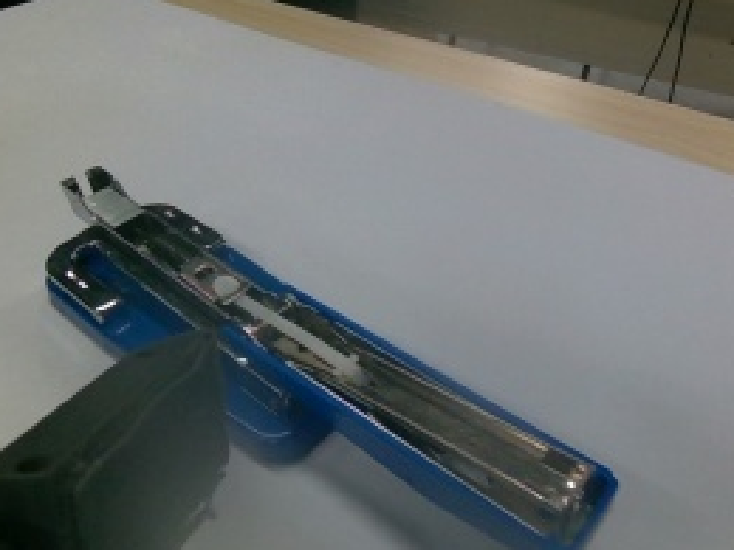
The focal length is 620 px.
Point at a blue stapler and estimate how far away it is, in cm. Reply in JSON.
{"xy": [148, 277], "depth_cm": 20.2}
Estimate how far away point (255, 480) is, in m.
0.175
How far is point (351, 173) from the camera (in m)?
0.292
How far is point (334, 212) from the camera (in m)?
0.270
